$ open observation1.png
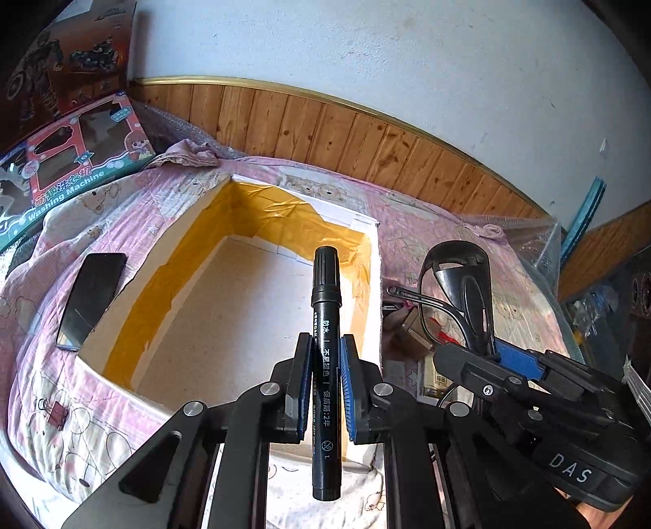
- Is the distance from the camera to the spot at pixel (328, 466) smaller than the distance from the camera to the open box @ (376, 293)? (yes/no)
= yes
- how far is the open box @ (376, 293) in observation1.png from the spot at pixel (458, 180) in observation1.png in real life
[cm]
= 67.1
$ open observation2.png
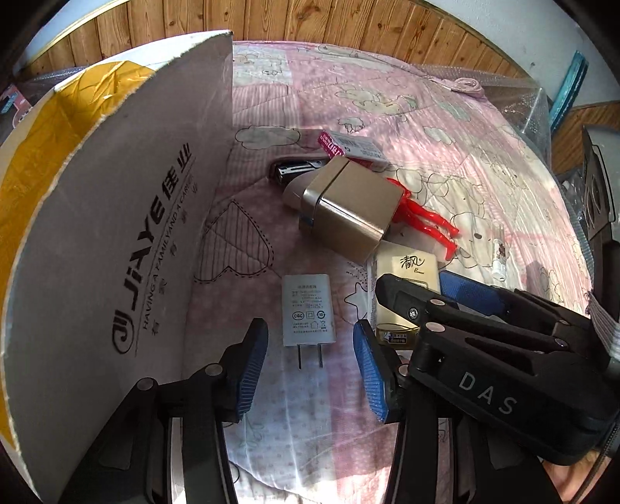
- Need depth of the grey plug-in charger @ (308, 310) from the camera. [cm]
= 13.8
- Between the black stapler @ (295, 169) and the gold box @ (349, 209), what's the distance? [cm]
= 7.8
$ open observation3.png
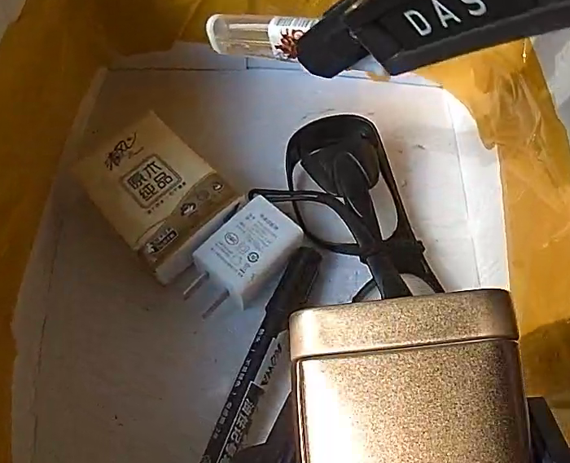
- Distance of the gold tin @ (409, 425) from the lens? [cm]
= 8.4
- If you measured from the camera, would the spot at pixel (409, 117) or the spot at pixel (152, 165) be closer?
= spot at pixel (152, 165)
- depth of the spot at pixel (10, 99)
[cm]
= 18.6
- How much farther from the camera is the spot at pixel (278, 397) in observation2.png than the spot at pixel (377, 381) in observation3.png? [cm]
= 4.0
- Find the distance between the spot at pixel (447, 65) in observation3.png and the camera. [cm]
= 27.4
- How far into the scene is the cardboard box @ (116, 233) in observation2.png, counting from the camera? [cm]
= 6.1
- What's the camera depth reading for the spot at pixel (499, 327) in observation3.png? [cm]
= 8.7
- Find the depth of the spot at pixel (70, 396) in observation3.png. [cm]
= 20.5
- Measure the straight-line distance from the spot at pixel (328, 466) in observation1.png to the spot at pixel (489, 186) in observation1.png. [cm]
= 91.5
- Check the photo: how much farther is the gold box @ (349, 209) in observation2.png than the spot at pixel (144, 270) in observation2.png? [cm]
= 4.7
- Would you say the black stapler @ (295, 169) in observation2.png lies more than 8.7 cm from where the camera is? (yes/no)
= yes
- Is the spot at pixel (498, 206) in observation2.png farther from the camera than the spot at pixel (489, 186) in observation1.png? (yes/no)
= no
